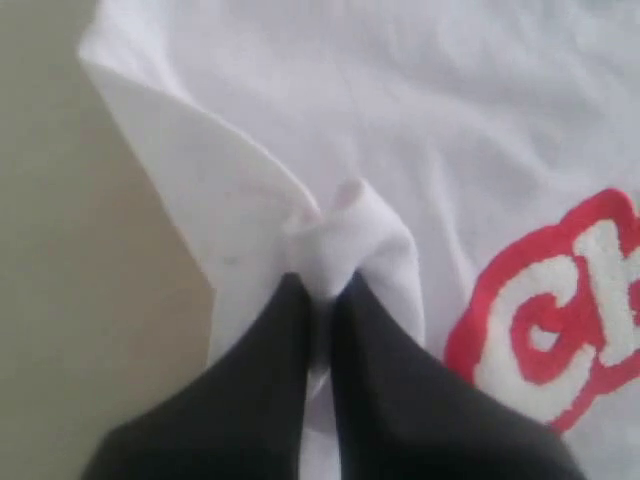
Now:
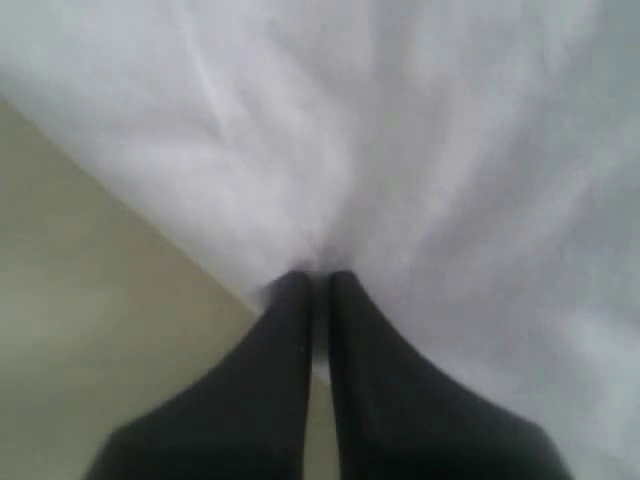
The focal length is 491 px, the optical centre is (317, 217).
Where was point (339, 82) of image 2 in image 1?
[350, 163]
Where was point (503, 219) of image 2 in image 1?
[439, 266]
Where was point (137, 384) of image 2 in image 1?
[167, 369]
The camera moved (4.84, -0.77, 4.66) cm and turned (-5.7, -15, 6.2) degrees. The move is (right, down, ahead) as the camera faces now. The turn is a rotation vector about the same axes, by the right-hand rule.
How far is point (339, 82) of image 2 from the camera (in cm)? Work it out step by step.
Match in image 1: (350, 163)
Lens distortion: small
With the camera's turn undone = (350, 163) rotated by (5.7, 15, -6.2) degrees = (477, 98)
Shift in x = 477 - 339 = 138 px
Pixels from centre = 477 - 317 = 160 px
Depth = (focal length * move right - pixels from centre * move ahead) / shift = (491 * 4.84 - 160 * 4.66) / 138 = (2376.44 - 745.6) / 138 = 1630.84 / 138 = 11.8 cm
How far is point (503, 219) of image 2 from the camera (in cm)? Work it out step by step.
Match in image 1: (439, 266)
Lens distortion: small
With the camera's turn undone = (439, 266) rotated by (5.7, 15, -6.2) degrees = (590, 197)
Shift in x = 590 - 503 = 87 px
Pixels from centre = 590 - 317 = 273 px
Depth = (focal length * move right - pixels from centre * move ahead) / shift = (491 * 4.84 - 273 * 4.66) / 87 = (2376.44 - 1272.18) / 87 = 1104.26 / 87 = 12.7 cm
